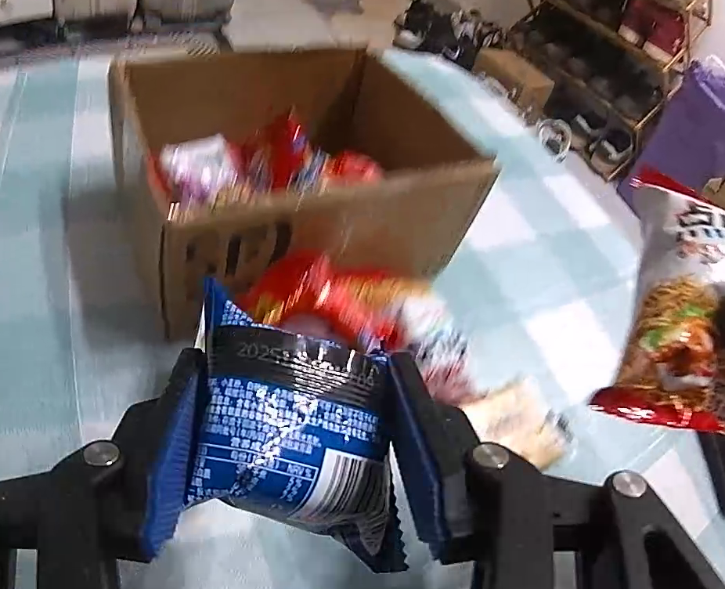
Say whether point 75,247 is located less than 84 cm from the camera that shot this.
yep
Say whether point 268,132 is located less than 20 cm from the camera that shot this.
nope
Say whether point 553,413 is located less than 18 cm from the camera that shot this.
nope
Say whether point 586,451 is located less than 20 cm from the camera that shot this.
nope
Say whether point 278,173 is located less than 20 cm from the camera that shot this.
nope
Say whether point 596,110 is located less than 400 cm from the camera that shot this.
yep
